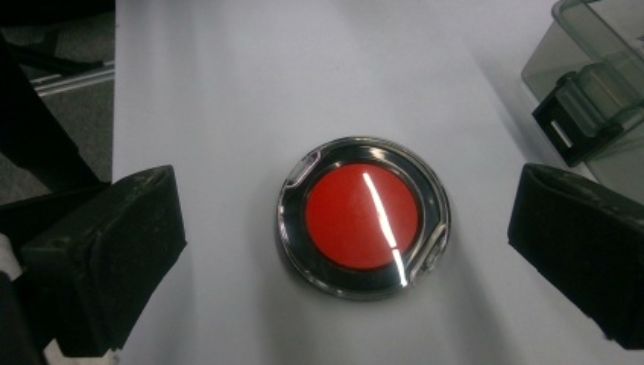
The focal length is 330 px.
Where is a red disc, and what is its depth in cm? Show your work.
Pixel: (360, 213)
Edge pixels: (309, 233), (414, 198)
Size in the image = √((414 − 309)² + (233 − 198)²) = 111 px
Actual size ≈ 4.0 cm
Distance = focal length × actual size / size in the image = 330 × 4.0 / 111 = 11.9 cm
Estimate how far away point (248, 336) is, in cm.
10.8
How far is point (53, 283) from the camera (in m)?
0.054
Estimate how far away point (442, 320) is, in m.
0.107
